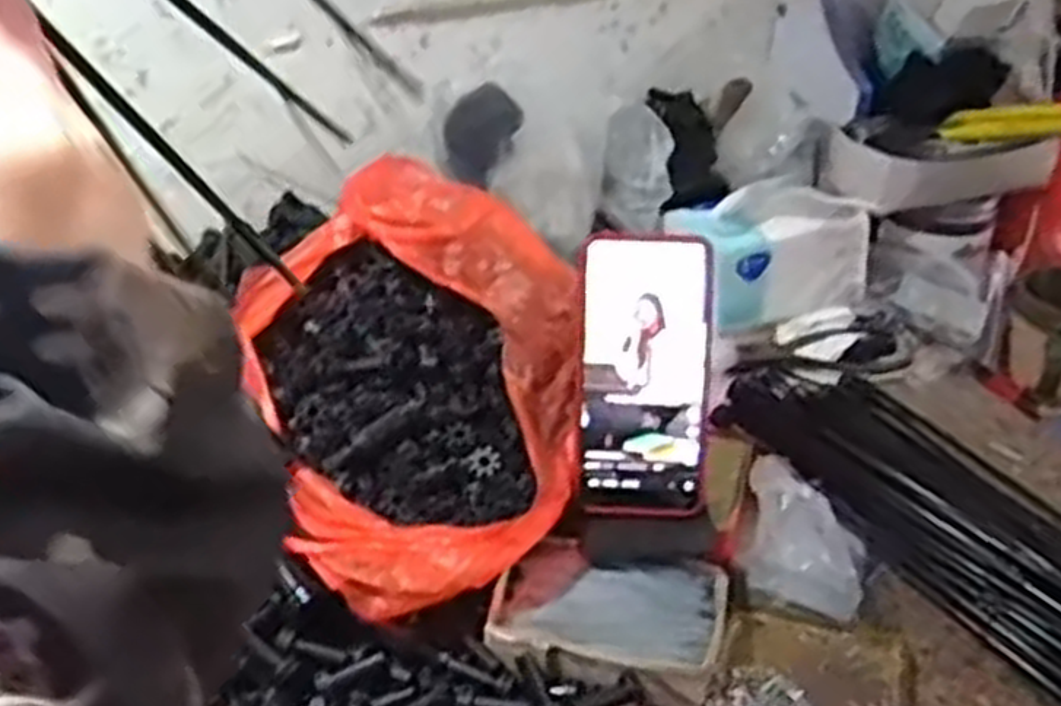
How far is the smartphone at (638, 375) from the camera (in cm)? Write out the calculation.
Edge pixels: (648, 235), (647, 516)
Real size across the view ≈ 16.6 cm
Size in the image = √((648 − 647)² + (516 − 235)²) = 281 px
Focal length ≈ 1110 px
Depth = focal length × real size ÷ size in the image = 1110 × 16.6 ÷ 281 = 65.6 cm
